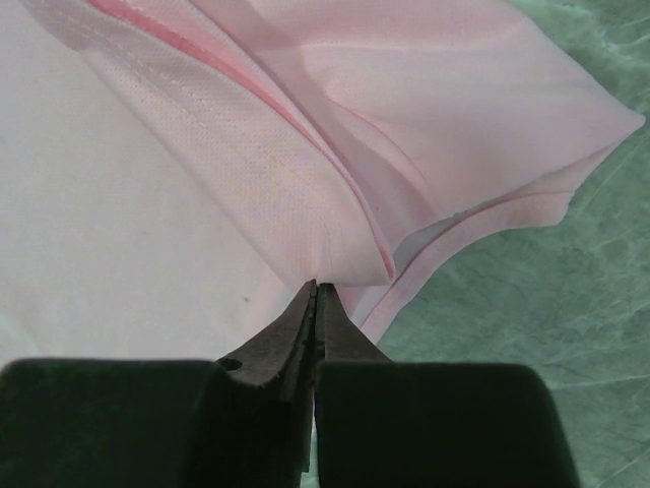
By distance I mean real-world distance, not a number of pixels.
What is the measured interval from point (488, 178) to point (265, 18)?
0.113 meters

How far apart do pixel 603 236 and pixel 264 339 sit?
0.178 metres

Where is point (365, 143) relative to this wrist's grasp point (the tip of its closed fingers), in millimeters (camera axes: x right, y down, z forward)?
(19, -61, 25)

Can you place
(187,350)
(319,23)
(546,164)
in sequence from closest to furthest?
(319,23)
(546,164)
(187,350)

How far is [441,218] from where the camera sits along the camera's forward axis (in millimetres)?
187

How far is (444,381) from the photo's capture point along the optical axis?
0.108 ft

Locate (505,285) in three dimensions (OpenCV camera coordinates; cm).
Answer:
(8.7, 2.2, 20.1)

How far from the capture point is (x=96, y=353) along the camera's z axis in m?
0.220

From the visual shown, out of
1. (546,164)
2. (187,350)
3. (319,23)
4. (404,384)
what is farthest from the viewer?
(187,350)

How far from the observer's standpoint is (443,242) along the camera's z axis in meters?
0.191

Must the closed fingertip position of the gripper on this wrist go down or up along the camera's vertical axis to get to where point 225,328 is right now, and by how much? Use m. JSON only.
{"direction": "down", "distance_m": 0.028}

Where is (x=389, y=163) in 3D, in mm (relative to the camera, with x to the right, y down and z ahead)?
(25, -35, 177)

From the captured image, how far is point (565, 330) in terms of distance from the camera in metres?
0.214

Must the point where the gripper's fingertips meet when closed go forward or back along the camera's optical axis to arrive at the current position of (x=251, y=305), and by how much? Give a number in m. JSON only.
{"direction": "forward", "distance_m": 0.057}

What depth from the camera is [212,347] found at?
218 mm

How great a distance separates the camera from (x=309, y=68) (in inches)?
6.35

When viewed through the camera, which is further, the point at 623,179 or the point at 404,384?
the point at 623,179

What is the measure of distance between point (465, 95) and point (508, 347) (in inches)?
5.41

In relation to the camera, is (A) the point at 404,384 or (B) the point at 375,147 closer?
(A) the point at 404,384

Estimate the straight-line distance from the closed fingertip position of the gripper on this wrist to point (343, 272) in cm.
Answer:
1.7

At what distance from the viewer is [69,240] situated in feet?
0.622

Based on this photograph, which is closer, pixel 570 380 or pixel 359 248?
pixel 359 248

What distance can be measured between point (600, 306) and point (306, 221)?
164mm

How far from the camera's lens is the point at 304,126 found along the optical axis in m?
0.162

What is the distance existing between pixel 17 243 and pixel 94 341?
0.063 m

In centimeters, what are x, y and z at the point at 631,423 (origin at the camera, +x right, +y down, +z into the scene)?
(18.6, 11.3, 24.6)

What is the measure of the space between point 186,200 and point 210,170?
2.6 centimetres
